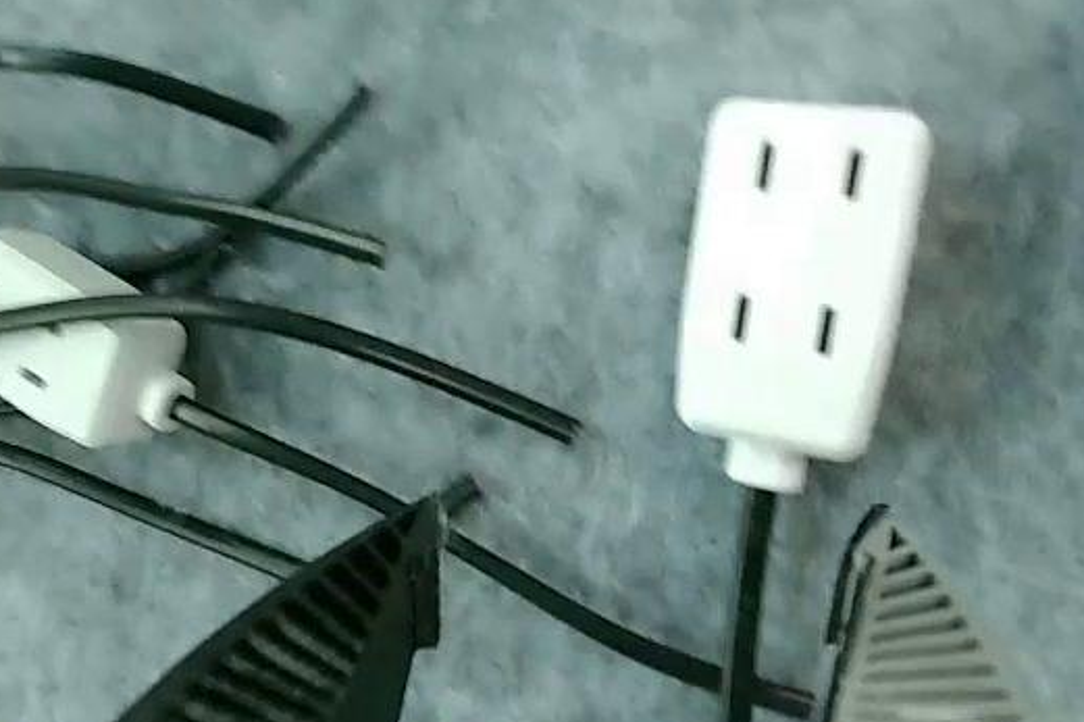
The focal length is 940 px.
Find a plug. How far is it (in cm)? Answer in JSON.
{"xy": [810, 190], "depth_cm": 13.3}
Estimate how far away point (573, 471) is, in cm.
17.0
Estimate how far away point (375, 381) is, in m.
0.184
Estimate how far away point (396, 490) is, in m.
0.184
